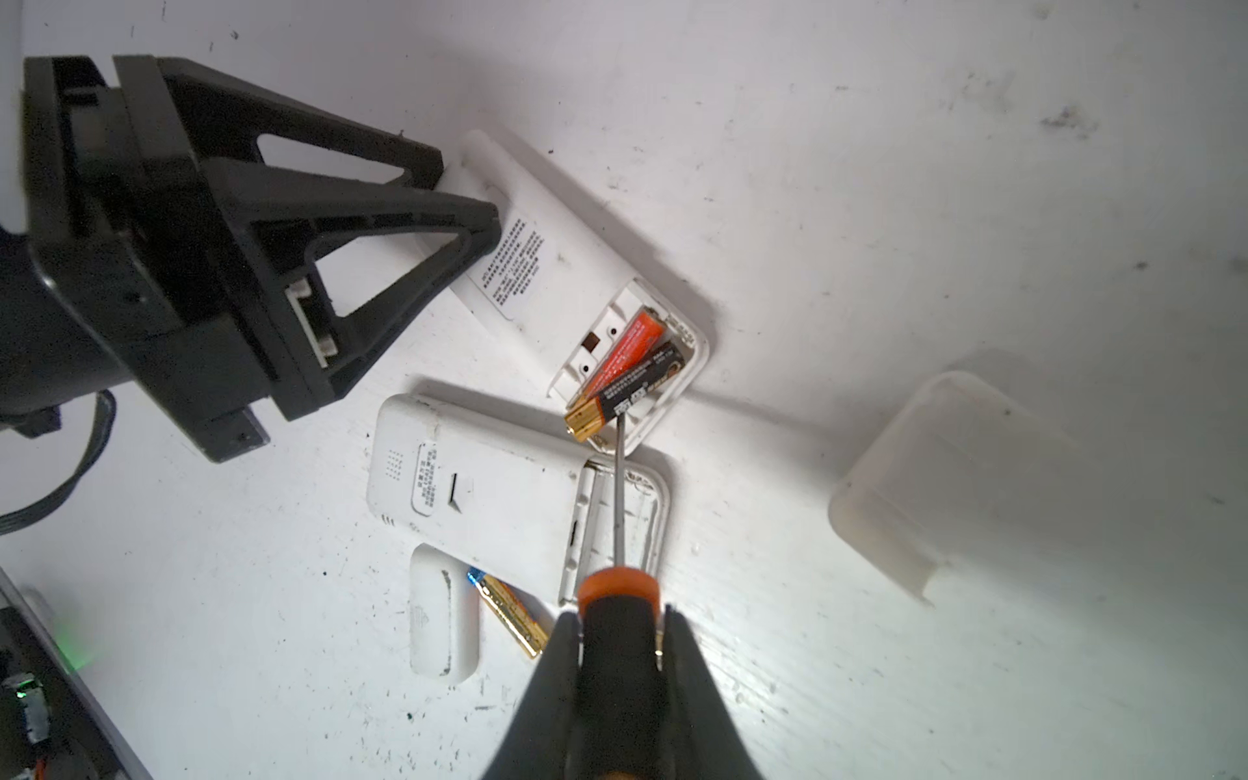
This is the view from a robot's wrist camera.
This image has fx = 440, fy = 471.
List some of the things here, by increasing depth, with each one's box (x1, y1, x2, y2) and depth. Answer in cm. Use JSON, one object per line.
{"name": "orange battery", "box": [569, 307, 666, 408], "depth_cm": 14.4}
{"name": "black and gold battery", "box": [565, 342, 684, 442], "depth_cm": 14.9}
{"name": "blue and gold battery", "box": [467, 567, 548, 658], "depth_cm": 17.8}
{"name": "white plastic holder", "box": [409, 544, 480, 685], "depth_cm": 18.6}

